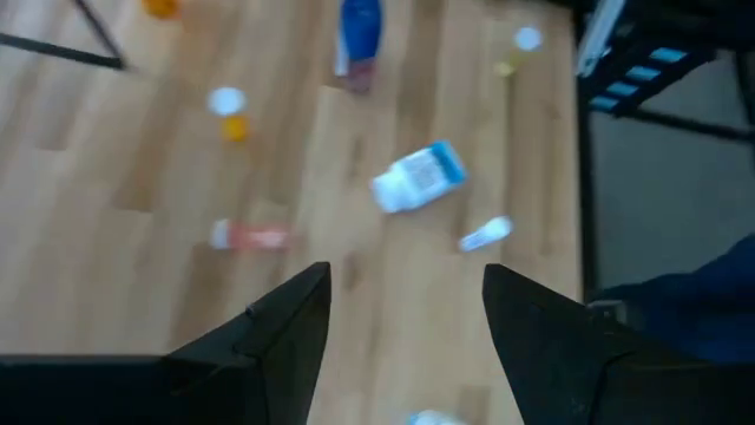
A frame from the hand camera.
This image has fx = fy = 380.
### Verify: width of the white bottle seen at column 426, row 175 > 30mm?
yes

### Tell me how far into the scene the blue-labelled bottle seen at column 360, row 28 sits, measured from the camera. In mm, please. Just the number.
354

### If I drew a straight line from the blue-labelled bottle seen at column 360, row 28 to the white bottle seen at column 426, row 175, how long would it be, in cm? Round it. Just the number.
15

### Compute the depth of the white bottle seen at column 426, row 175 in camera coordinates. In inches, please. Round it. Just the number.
15

